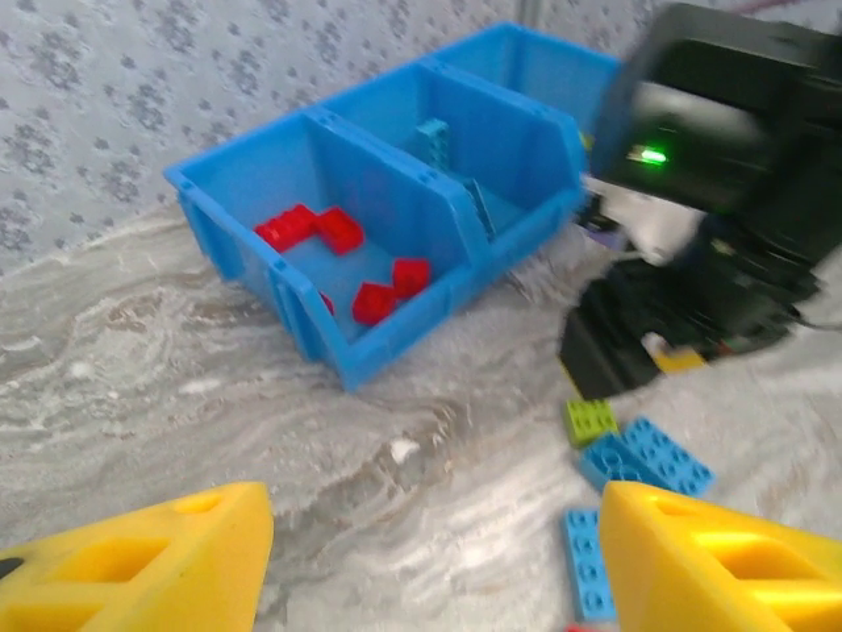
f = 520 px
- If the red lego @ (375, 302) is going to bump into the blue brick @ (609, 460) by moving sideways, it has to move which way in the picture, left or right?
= right
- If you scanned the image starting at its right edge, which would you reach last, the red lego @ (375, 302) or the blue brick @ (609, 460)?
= the red lego
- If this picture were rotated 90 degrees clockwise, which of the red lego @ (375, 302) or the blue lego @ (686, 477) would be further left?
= the blue lego
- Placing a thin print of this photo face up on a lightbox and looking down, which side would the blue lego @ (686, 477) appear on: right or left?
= right
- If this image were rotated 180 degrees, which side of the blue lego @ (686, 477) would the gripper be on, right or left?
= right
